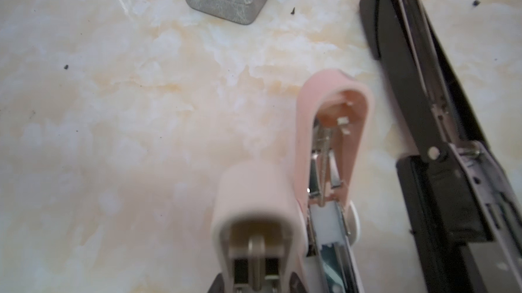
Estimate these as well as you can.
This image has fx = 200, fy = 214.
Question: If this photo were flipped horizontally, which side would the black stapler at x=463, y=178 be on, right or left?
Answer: Left.

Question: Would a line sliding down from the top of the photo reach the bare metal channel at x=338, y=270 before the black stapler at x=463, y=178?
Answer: No.

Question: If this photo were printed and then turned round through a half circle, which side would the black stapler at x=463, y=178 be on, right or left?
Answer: Left.

